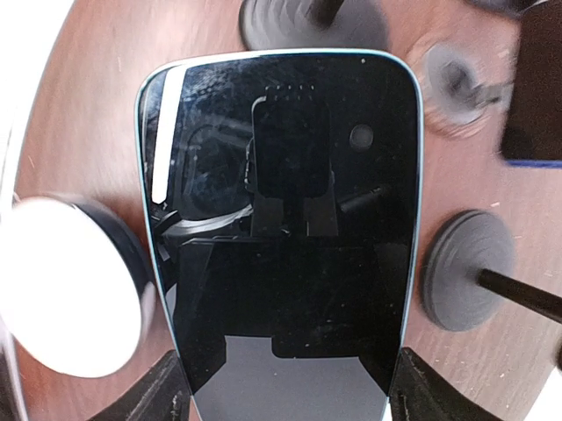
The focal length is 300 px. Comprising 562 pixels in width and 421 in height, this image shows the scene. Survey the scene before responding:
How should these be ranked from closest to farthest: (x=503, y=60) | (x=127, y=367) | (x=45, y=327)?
(x=45, y=327)
(x=127, y=367)
(x=503, y=60)

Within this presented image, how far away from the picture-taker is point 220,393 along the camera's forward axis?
8.7 cm

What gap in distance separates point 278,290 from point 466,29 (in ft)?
0.963

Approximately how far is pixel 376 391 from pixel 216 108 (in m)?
0.099

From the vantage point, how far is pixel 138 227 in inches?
7.53

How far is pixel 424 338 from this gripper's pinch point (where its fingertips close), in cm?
19.9

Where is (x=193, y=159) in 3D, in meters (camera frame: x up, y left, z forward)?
(0.012, 0.022, 0.069)

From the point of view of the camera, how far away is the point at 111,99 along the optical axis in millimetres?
180

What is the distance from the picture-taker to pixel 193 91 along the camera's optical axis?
0.215ft

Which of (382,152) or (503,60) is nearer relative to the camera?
(382,152)

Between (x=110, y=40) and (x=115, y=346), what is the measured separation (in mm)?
212

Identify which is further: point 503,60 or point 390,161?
point 503,60

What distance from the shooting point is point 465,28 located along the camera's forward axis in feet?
0.697

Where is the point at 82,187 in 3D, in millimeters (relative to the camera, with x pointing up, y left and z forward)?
(15, 148, 183)

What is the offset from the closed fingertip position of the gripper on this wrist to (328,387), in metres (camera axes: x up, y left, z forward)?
(-0.004, -0.012, -0.008)

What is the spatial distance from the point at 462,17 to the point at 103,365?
0.400 m

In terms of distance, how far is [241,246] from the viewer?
0.075 meters

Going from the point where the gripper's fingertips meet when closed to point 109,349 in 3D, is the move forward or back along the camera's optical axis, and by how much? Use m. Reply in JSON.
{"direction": "forward", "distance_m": 0.044}

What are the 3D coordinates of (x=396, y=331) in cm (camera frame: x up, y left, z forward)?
(-3.7, -3.3, 7.9)

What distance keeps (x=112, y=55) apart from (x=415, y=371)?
0.254 meters

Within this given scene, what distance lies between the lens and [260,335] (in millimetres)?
80

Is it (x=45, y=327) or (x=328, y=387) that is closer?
(x=328, y=387)

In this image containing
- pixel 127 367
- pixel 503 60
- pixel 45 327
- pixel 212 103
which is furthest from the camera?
pixel 503 60

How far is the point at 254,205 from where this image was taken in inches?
2.83

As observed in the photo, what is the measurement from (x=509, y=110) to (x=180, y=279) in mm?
211

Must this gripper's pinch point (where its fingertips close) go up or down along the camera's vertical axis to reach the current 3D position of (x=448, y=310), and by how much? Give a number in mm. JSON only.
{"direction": "down", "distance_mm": 32}

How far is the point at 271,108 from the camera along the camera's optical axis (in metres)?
0.066
